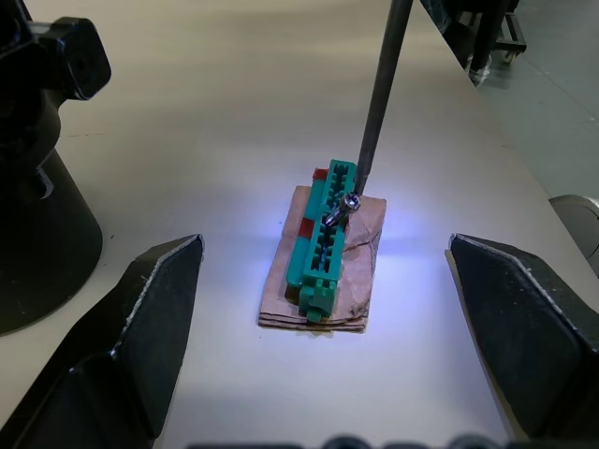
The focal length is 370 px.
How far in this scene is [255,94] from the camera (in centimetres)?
16.6

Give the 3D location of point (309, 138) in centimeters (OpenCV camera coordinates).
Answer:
(0.4, -3.2, 14.3)

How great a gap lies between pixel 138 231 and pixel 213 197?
0.025 metres

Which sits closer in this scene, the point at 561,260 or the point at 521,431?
the point at 521,431

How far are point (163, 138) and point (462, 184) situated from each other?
0.370 ft

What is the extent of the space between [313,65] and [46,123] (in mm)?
139

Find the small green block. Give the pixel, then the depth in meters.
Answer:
(324,241), 0.089 meters

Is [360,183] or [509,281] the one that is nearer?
[509,281]

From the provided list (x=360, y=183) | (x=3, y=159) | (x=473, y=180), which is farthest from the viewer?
(x=473, y=180)

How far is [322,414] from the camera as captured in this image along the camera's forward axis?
0.077 metres

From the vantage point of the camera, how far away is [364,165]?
9.0 centimetres

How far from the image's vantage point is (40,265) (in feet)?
0.286

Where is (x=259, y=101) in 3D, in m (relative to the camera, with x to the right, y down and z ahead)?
(-0.017, -0.053, 0.162)

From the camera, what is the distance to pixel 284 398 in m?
0.079

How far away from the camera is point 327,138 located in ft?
0.468

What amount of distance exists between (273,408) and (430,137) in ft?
0.371

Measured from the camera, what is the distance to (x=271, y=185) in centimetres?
12.5

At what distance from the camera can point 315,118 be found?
15.2 centimetres
